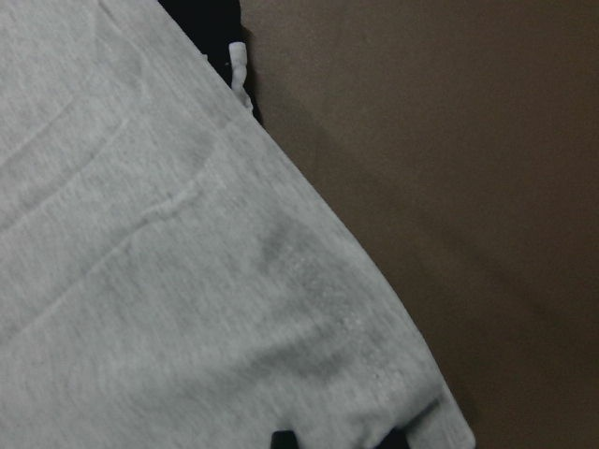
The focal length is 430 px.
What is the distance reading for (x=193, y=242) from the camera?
16.8cm

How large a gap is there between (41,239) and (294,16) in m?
0.143

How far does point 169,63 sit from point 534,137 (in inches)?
5.80

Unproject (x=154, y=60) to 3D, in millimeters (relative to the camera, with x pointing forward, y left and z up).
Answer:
(182, 61, 69)

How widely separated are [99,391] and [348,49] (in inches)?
6.53

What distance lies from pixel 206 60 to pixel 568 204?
14.9 centimetres

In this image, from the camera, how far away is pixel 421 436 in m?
0.139

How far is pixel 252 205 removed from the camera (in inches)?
6.45

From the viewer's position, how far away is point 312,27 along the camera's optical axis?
0.182 meters

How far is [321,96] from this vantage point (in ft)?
0.580

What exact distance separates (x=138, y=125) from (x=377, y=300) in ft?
0.393

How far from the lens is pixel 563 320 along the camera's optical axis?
151 millimetres

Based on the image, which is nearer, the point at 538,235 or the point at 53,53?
the point at 538,235

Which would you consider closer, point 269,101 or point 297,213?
point 297,213

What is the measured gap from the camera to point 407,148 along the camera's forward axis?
0.553 ft

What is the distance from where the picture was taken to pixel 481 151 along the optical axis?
0.540 feet

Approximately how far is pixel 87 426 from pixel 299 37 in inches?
6.87

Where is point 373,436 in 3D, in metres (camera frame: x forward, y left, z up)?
(0.140, -0.024, -0.069)

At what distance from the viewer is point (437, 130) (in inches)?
6.62

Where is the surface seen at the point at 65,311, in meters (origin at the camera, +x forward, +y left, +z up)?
(0.175, 0.095, -0.036)

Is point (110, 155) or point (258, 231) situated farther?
point (110, 155)
